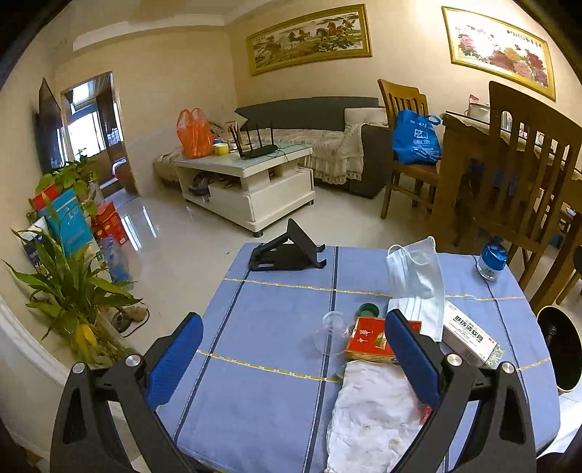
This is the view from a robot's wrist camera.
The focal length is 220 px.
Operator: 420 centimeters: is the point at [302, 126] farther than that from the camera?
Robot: No.
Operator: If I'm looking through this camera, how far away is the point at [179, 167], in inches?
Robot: 71.6 inches.
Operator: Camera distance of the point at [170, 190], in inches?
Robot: 98.0 inches.
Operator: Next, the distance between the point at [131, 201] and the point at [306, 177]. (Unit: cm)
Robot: 258.5 centimeters.
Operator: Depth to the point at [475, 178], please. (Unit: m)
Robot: 0.669 meters.
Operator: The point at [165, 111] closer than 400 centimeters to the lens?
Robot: Yes.
